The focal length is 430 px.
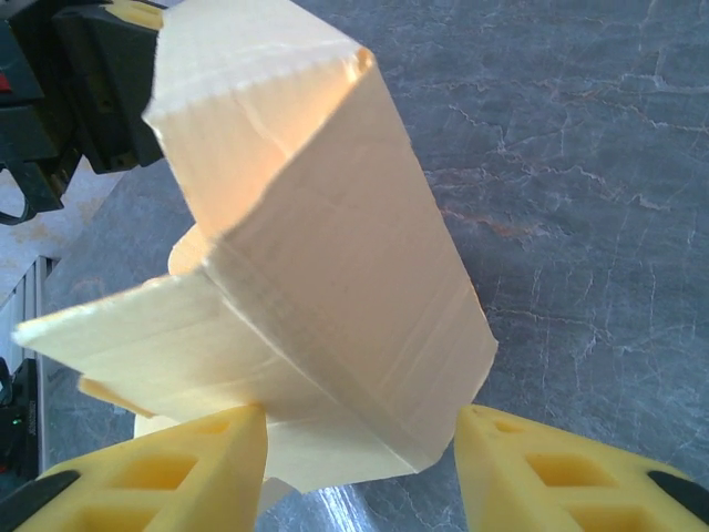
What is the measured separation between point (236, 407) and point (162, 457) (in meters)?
0.019

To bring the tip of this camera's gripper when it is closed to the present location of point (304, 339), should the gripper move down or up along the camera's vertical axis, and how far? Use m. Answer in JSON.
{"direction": "up", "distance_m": 0.022}

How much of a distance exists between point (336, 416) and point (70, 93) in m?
0.164

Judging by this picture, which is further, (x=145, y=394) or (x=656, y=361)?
(x=656, y=361)

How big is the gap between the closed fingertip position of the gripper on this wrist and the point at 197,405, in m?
0.037

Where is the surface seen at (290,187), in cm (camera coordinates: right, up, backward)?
(-1.1, 1.2, -7.0)

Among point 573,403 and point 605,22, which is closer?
point 573,403

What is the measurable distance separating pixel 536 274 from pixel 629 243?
0.043 metres

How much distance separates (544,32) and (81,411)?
1.713 feet

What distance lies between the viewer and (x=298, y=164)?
0.233ft

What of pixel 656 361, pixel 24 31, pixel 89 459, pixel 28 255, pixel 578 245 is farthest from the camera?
pixel 28 255

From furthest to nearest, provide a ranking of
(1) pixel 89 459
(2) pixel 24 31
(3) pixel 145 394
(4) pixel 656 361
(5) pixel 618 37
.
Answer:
(5) pixel 618 37, (4) pixel 656 361, (2) pixel 24 31, (3) pixel 145 394, (1) pixel 89 459

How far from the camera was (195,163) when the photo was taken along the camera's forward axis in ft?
0.235

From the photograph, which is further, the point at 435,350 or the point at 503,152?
the point at 503,152

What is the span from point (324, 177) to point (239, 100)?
0.065ft

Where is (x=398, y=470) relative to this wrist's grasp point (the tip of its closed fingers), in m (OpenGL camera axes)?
(0.010, -0.019, -0.019)

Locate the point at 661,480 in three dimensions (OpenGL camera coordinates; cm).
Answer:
(4.3, -3.1, -6.1)

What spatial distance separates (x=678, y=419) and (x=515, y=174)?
14.2 centimetres

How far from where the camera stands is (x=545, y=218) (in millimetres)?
227

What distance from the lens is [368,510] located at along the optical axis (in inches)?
8.86

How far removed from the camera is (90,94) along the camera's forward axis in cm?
17.0

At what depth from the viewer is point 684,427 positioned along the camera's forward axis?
165 mm

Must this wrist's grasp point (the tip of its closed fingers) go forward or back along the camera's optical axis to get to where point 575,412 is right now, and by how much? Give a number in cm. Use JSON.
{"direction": "forward", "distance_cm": 9.4}

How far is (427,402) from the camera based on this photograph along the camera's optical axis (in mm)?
107

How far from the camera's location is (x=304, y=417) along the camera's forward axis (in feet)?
0.310

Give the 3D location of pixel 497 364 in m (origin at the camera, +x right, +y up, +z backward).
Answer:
(0.069, -0.051, -0.215)

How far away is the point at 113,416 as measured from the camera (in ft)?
1.305
